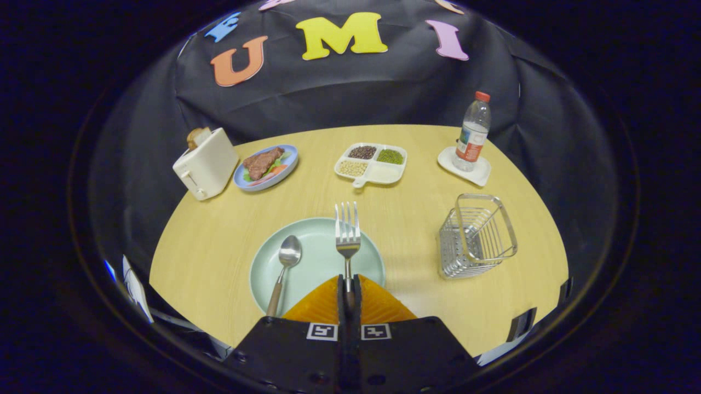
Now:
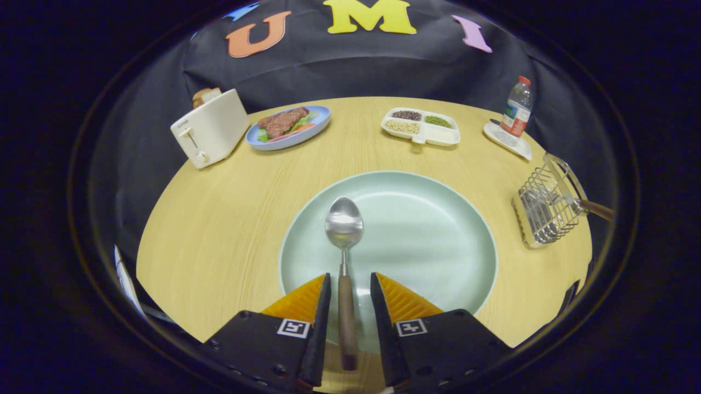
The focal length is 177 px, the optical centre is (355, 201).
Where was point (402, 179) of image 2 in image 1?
[330, 223]
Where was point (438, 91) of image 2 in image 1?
[412, 112]
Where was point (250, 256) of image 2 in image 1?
[238, 269]
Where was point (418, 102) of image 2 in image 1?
[385, 130]
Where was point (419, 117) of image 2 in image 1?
[373, 153]
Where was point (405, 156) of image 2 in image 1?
[348, 197]
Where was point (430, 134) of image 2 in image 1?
[374, 173]
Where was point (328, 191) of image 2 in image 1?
[280, 232]
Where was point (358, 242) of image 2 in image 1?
[296, 265]
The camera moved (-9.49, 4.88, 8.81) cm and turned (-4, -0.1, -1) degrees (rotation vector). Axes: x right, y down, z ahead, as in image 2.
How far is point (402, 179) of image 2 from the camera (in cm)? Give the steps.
Match in image 1: (330, 223)
Lens distortion: small
Corrected for the turn = (330, 223) rotated by (4, 0.1, 1) degrees = (330, 210)
Parallax in x = 330 - 402 = -72 px
Pixels from centre = 330 - 355 = -25 px
Depth = (focal length × move right - pixels from centre × move ahead) / parallax = (177 × (-9.49) - (-25) × 8.81) / (-72) = (-1679.73 - (-220.25)) / (-72) = -1459.48 / (-72) = 20.3 cm
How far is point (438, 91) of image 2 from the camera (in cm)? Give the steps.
Match in image 1: (412, 112)
Lens distortion: too large to triangulate
Depth ≈ 55.6 cm
